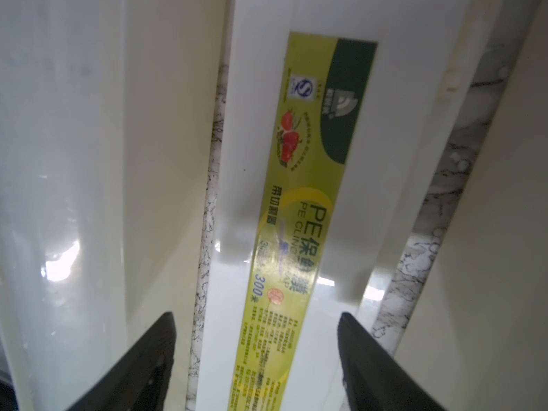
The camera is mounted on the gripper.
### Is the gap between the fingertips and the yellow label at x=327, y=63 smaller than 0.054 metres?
no

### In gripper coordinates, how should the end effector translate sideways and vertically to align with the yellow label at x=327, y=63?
right: 0.024 metres; up: 0.090 metres

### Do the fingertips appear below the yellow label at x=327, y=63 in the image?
yes

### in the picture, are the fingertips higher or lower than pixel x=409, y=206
lower

